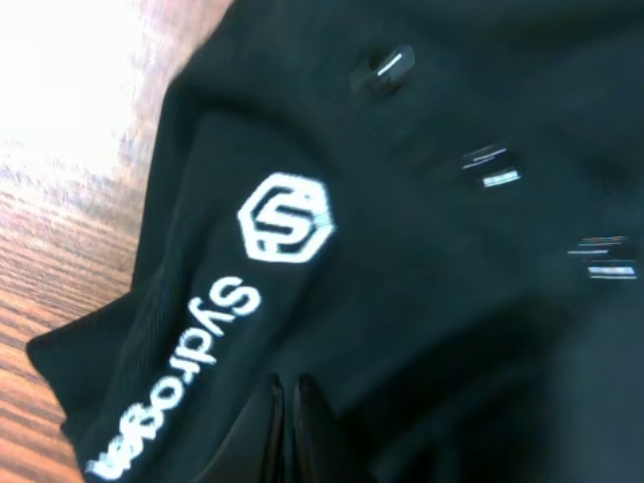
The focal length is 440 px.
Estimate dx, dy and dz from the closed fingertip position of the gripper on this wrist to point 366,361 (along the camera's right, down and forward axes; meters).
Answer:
(0.020, 0.001, 0.033)

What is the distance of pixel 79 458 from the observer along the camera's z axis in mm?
129

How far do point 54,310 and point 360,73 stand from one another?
0.121m

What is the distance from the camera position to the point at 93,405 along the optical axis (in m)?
0.132

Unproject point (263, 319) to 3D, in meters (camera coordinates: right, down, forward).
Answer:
(-0.017, 0.022, 0.123)

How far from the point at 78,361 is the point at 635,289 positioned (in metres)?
0.172

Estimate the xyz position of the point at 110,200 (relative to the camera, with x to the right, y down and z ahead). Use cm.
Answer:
(-6.9, -1.3, 13.8)

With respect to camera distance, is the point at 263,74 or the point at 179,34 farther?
the point at 179,34

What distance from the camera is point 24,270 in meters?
0.134

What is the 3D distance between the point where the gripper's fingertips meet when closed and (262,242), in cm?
4.4

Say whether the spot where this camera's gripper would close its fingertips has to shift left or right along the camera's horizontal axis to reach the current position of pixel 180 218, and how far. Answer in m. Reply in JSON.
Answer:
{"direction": "left", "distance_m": 0.034}

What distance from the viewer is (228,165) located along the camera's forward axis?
123 millimetres

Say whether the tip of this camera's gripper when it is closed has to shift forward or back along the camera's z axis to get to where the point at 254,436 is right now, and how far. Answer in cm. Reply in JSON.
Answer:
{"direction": "back", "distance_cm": 2.9}

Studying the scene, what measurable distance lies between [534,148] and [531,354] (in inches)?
2.39

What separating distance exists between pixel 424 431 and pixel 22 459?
0.133 metres

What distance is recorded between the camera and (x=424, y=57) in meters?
0.120

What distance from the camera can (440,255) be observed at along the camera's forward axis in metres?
0.126

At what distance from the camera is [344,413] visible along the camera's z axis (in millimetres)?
130

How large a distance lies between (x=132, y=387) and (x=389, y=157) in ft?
0.328

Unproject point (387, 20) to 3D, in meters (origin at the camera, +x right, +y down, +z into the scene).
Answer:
(0.017, -0.060, 0.119)

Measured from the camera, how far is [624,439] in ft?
0.477

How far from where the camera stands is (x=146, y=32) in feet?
0.450
